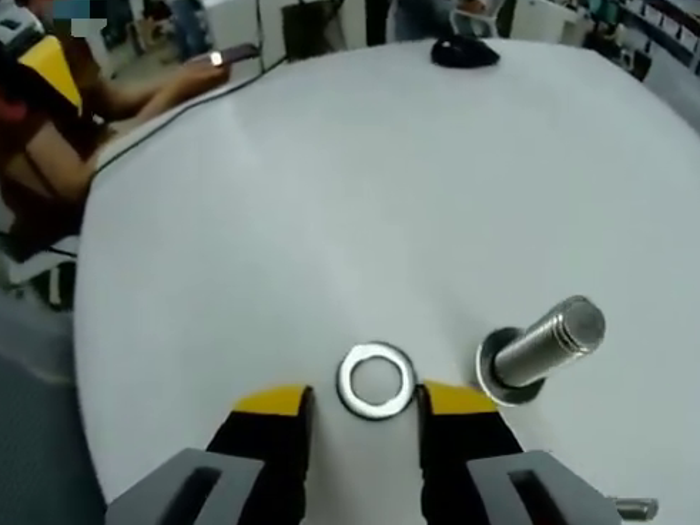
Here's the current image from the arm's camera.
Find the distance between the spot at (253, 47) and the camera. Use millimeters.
~462 mm.
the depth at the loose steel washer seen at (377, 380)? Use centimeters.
~13 cm.
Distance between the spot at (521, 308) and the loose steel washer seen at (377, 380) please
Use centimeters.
~8 cm.
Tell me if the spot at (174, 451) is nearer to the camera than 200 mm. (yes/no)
Yes.
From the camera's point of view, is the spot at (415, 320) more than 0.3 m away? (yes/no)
No.
